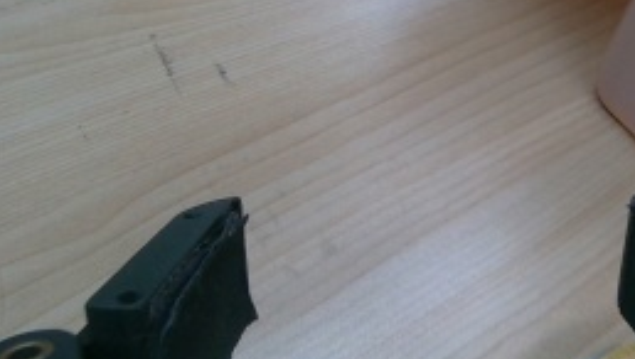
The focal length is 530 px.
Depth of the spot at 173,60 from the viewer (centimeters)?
25.1 cm
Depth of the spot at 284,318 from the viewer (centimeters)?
18.3 cm
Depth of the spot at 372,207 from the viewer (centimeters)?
20.6 cm
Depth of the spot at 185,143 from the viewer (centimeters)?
22.5 cm
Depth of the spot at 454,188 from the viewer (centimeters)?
20.9 cm
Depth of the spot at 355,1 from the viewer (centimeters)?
27.1 cm
